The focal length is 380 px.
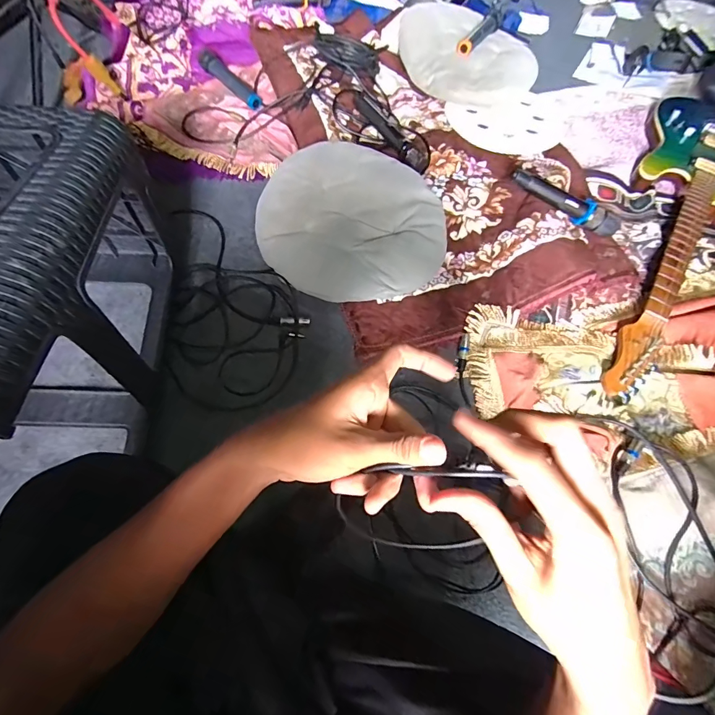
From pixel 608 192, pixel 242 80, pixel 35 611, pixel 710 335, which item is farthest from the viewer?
pixel 242 80

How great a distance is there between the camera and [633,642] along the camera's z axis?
200 mm

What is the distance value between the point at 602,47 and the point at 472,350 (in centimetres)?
112.3

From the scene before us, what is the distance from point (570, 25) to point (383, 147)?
0.847m

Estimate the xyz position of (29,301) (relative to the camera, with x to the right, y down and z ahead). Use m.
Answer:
(-0.302, -0.052, 0.349)

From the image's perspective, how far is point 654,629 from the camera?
1.720ft

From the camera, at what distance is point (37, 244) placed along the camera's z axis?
0.374 meters

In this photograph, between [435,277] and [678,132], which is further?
[678,132]

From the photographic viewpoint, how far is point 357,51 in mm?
1021

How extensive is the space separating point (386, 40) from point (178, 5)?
60.8 centimetres

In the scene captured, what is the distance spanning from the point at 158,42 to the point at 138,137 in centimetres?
34.1

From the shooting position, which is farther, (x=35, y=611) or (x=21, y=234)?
(x=21, y=234)

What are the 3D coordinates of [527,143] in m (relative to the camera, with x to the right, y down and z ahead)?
(0.414, -0.521, 0.920)

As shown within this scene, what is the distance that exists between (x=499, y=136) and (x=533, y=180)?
0.865ft

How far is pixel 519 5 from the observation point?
121.9 cm

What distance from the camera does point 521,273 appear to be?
0.721 m

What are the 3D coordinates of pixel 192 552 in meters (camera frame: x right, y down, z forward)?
(-0.121, 0.143, 0.279)

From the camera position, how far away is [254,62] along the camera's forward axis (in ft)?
3.375

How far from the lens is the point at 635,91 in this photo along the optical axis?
3.407 ft

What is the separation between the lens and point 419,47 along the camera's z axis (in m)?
0.964

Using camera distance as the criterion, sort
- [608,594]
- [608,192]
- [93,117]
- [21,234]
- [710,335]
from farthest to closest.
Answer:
[608,192] → [710,335] → [93,117] → [21,234] → [608,594]

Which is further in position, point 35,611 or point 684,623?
point 684,623

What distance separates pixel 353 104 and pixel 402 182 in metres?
0.325
